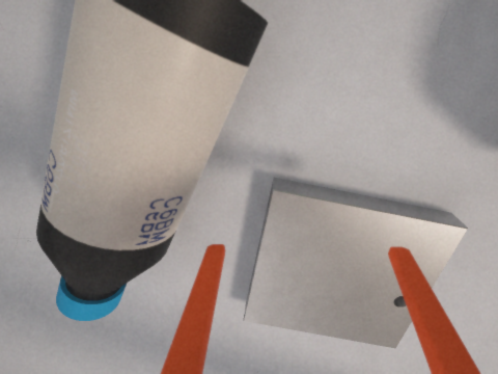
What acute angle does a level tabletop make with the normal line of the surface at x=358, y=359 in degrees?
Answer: 90
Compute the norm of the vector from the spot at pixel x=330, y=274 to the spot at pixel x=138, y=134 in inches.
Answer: 4.6
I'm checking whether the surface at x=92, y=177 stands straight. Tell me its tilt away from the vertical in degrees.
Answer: 88
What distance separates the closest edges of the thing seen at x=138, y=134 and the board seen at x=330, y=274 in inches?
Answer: 1.3
